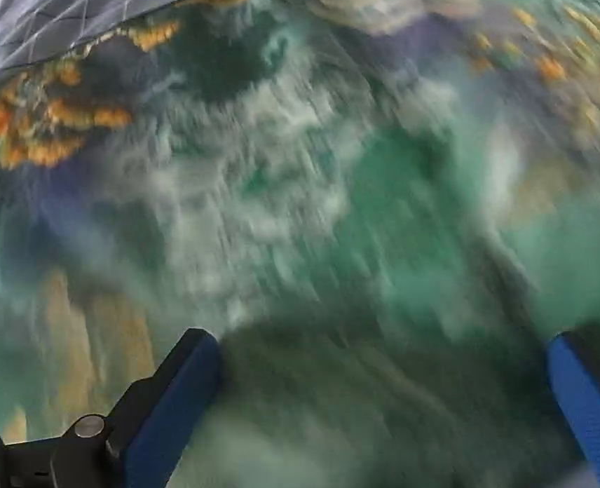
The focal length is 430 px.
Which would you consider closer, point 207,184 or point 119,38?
point 207,184

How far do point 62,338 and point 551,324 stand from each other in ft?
0.460

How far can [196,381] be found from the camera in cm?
9.7

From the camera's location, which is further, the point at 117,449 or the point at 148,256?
the point at 148,256

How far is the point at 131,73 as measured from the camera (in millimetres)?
179

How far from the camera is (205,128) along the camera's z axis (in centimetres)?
15.2

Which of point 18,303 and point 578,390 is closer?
point 578,390

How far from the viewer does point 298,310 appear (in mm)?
114

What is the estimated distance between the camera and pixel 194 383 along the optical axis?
0.097 metres

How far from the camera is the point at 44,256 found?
134mm

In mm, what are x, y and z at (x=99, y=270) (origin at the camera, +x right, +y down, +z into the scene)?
(-65, 9, 129)

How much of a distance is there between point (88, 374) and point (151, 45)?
0.489 feet

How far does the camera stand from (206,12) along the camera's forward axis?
190 mm

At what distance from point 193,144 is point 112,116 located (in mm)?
50

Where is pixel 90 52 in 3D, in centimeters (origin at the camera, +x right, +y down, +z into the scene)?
(-11.4, -9.5, 19.3)

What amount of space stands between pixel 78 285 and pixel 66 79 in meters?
0.120

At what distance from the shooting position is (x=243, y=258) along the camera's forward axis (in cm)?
12.3

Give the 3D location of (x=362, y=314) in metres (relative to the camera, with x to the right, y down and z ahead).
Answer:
(0.016, 0.018, 0.111)

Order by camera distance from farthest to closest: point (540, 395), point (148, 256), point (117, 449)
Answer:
point (148, 256) → point (540, 395) → point (117, 449)

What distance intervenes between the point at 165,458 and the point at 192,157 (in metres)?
0.098

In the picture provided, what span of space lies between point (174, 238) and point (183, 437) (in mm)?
62

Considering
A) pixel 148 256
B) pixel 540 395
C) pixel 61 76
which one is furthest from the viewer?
pixel 61 76

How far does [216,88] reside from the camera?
0.162 meters
